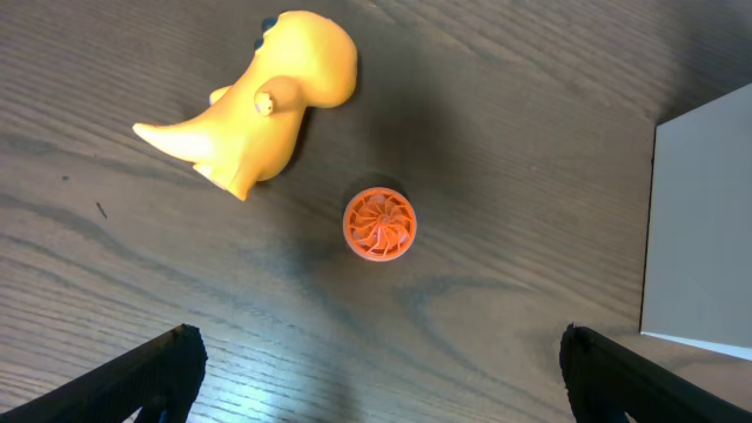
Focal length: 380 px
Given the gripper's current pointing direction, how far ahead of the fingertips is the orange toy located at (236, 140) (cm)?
14.9 cm.

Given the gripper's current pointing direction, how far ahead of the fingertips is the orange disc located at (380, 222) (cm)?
15.9 cm.

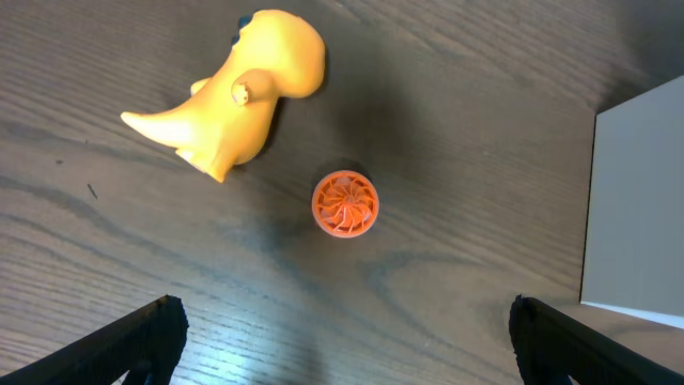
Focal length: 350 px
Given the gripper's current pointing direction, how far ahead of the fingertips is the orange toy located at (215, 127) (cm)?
14.9 cm.

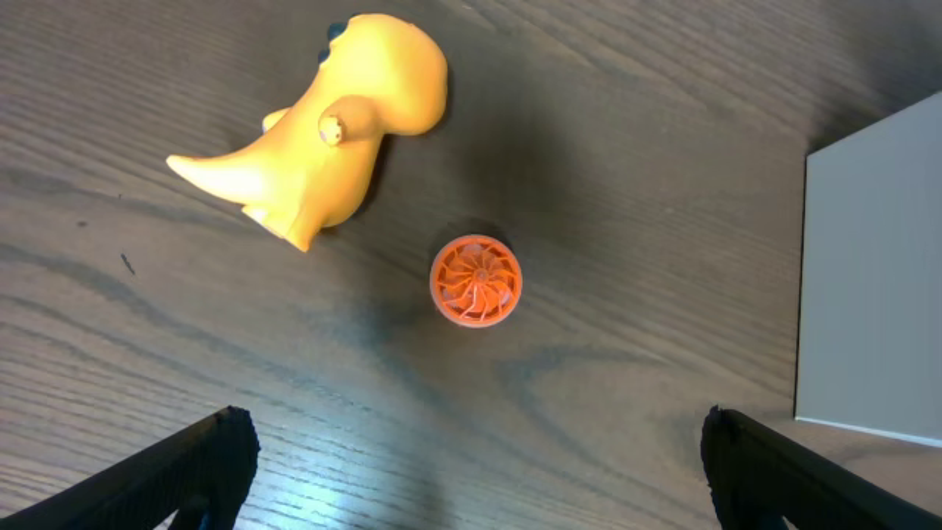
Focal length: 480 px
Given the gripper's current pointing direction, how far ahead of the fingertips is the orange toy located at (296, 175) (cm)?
14.9 cm.

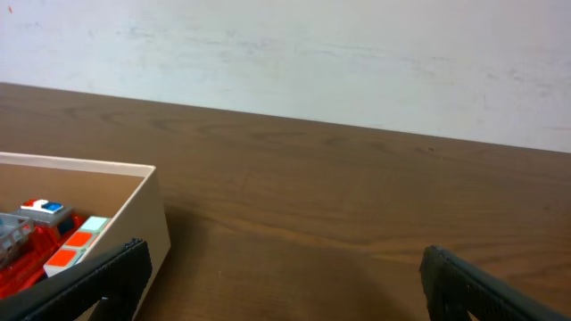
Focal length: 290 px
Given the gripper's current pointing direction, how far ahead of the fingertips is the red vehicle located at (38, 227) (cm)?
11.5 cm.

